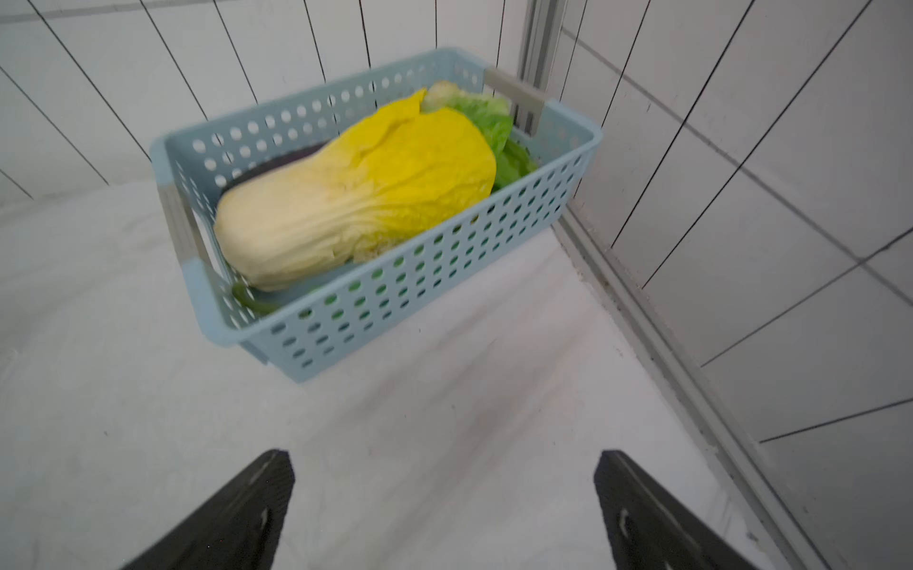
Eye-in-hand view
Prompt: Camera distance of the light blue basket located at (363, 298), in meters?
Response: I'd estimate 0.20 meters.

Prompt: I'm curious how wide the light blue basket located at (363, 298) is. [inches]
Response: Close to 11 inches.

